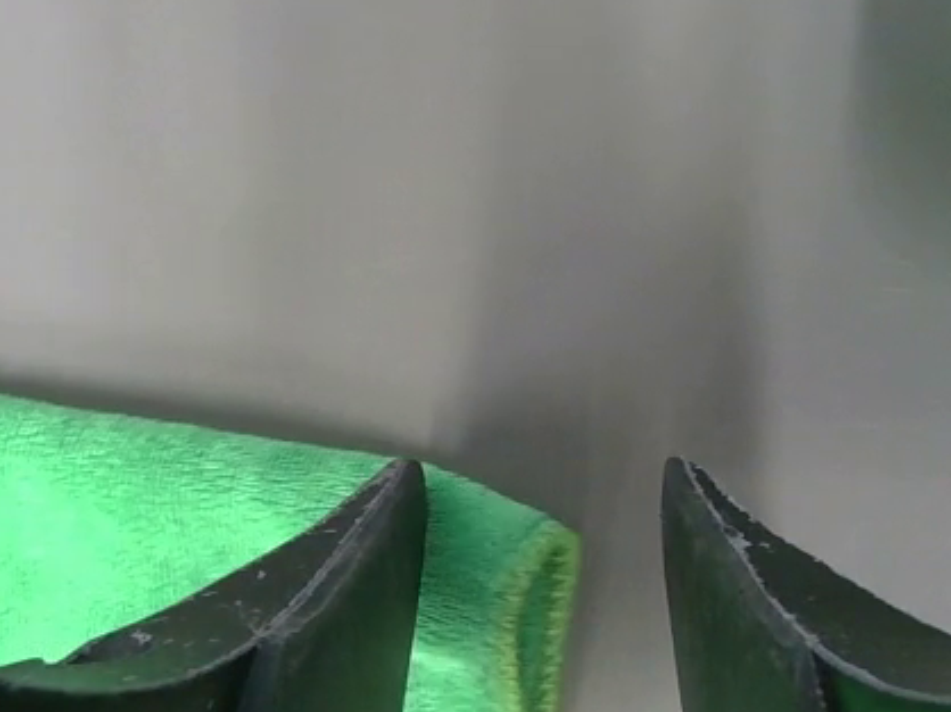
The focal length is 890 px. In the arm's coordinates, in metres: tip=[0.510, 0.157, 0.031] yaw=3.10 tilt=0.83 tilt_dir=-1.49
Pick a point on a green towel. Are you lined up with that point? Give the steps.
Green towel: at (10, 531)
Where the gripper would land if it went straight down: (547, 471)
Offset right in the image ≈ -0.101 m
Offset up in the image ≈ -0.014 m
Image right, in the arm's axes = (cos(yaw), sin(yaw)) = (cos(3.10), sin(3.10)) = (-0.999, 0.042)
Image up, in the arm's axes = (-sin(yaw), cos(yaw)) = (-0.042, -0.999)
Move = offset right × image right + offset up × image up = -0.101 × (-0.999, 0.042) + (-0.014) × (-0.042, -0.999) = (0.101, 0.010) m
Goal = tip + move = (0.510, 0.157) + (0.101, 0.010) = (0.611, 0.167) m
Length of the move = √(0.101² + 0.010²) = 0.101 m
Lined up (within 0.02 m)? 0.101 ≥ 0.02, so no
